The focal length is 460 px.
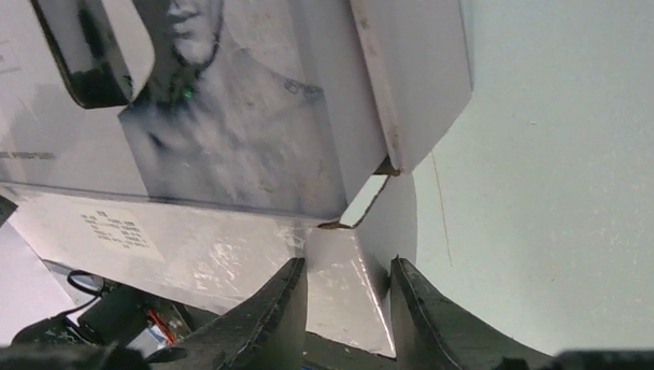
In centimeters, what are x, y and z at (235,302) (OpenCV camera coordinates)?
(-3.6, 4.7, 18.2)

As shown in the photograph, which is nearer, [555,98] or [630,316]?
[555,98]

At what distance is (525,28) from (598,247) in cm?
9.7

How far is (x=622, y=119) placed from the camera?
0.514 feet

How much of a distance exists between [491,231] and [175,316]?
1.325ft

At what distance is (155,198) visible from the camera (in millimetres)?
169

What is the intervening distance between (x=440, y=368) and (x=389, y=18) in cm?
9.2

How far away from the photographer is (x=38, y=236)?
27.3 cm

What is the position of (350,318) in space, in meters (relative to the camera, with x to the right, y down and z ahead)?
(0.007, 0.043, 0.145)

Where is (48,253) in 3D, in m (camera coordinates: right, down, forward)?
(-0.168, 0.042, 0.284)

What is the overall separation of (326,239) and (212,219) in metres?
0.04

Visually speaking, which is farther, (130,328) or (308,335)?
(130,328)

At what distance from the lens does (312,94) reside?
114mm

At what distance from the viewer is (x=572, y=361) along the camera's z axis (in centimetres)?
3.4

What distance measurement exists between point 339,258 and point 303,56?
5.6cm

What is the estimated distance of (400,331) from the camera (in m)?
0.12

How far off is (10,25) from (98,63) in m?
0.06

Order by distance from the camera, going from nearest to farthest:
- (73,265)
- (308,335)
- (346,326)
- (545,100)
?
(346,326) → (545,100) → (73,265) → (308,335)

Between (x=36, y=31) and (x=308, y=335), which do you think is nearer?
(x=36, y=31)

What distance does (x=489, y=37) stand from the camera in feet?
0.56

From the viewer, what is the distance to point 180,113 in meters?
0.14

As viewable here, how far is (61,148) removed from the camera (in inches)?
7.80

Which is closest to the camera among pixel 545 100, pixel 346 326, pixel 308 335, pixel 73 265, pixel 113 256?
pixel 346 326
